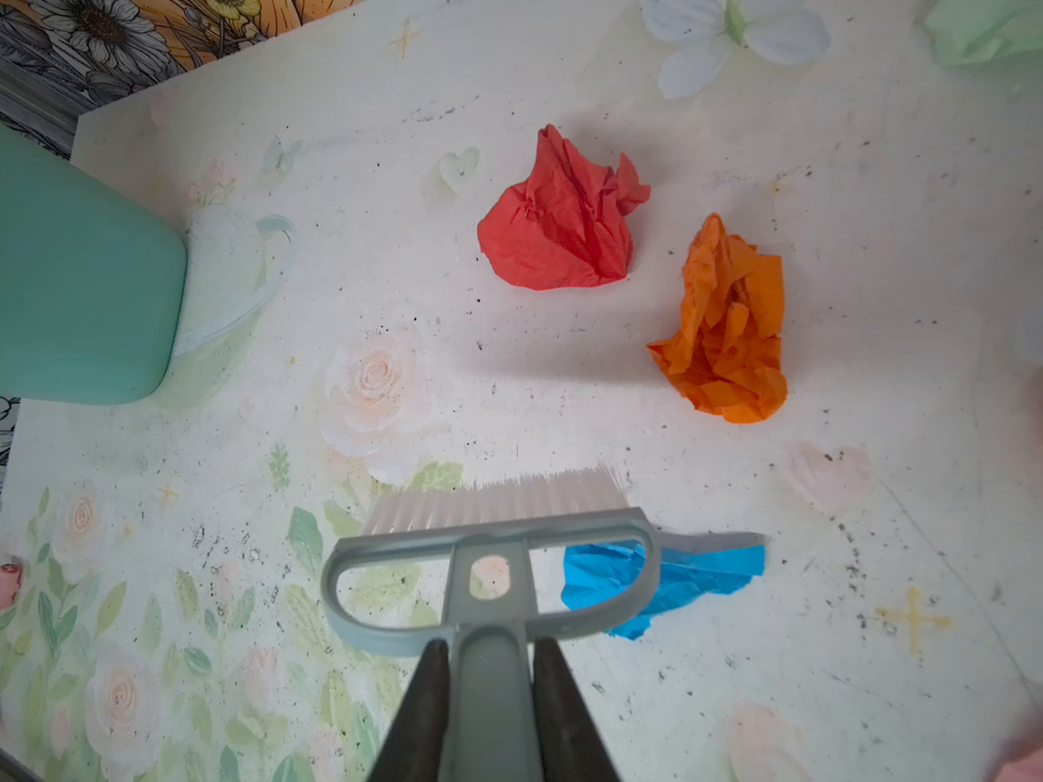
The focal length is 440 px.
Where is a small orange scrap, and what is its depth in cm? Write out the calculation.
Location: (719, 360)
Edge pixels: (701, 410), (765, 255)
Apparent size = √((765 - 701)² + (410 - 255)²) = 168 px
Real size ≈ 8.1 cm
Depth = focal length × real size / apparent size = 440 × 8.1 / 168 = 21.2 cm
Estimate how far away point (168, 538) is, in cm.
39.8
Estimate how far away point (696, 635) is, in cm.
22.8
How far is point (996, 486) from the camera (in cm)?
19.1
